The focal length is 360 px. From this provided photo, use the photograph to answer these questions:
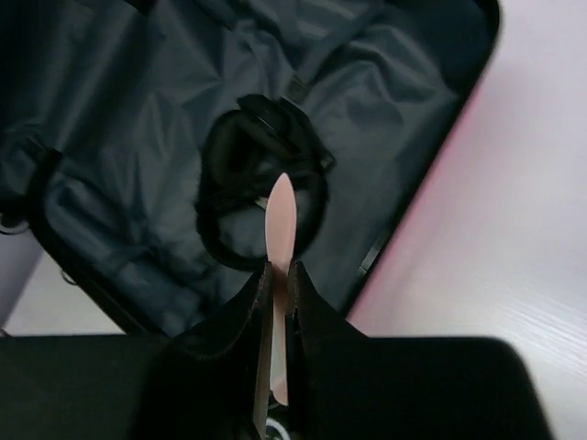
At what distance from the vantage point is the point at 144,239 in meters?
0.449

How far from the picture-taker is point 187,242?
436 millimetres

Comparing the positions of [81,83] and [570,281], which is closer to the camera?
[570,281]

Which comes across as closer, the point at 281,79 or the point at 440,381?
the point at 440,381

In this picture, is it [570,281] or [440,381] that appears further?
[570,281]

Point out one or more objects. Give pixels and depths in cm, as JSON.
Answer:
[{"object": "flat pink stick", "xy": [282, 221], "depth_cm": 14.6}]

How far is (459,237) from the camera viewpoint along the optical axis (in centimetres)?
36.0

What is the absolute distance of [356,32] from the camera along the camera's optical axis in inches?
15.58

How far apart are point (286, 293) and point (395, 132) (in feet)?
1.009

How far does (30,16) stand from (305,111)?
341mm

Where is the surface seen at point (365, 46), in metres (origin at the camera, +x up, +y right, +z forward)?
(0.194, 0.077, 0.396)

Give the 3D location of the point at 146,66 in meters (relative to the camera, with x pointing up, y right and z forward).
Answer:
(0.206, -0.197, 0.474)

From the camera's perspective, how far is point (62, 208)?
16.82 inches

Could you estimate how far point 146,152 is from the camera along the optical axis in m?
0.479

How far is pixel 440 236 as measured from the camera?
0.366m

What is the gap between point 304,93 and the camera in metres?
0.427

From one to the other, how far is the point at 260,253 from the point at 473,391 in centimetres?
37.2

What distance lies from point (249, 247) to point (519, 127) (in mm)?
308
